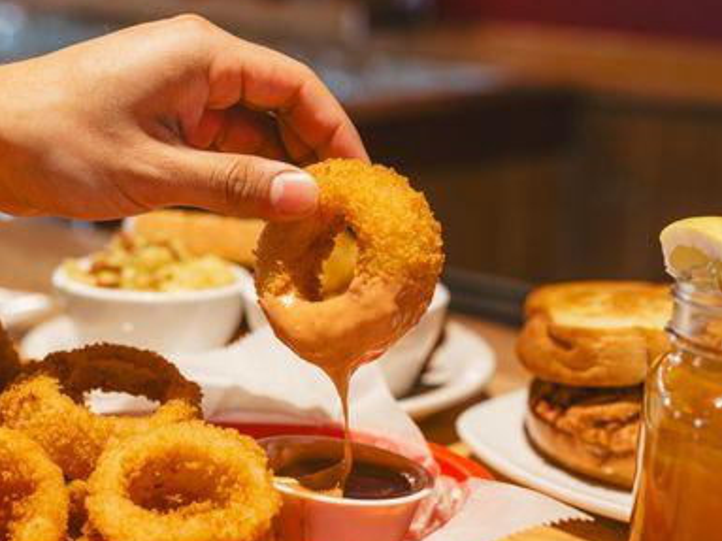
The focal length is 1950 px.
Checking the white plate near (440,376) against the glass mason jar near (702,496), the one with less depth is the glass mason jar.
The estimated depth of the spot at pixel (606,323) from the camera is 842mm.
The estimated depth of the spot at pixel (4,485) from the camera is 711mm.
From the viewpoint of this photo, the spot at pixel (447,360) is 997mm away.
